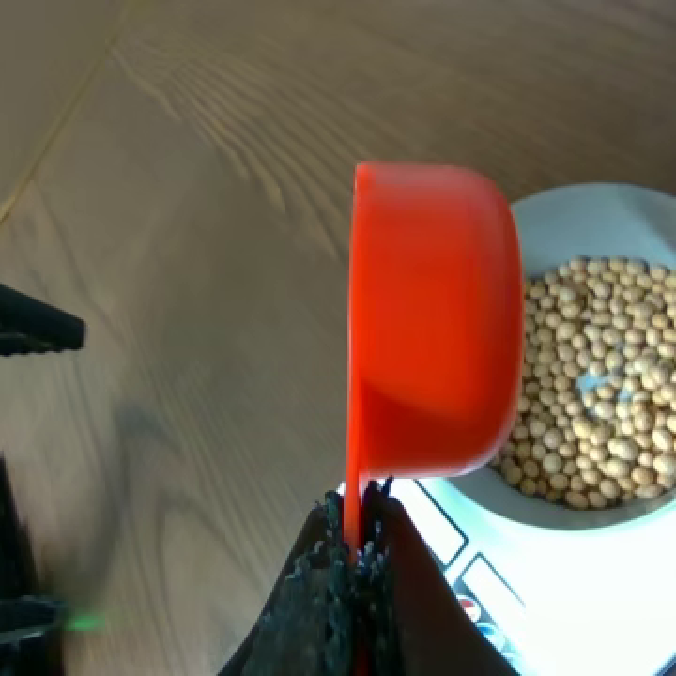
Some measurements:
[request] Estimate the actual length of the orange scoop.
Options: 12.1 cm | 5.5 cm
[reply] 5.5 cm
[request] Determine the physical width of the orange scoop.
Options: 2.8 cm | 0.6 cm | 1.3 cm | 0.3 cm
[reply] 2.8 cm
[request] Which is farther from the spot the photo was taken from, the orange scoop or the bowl?
Options: the orange scoop | the bowl
[reply] the bowl
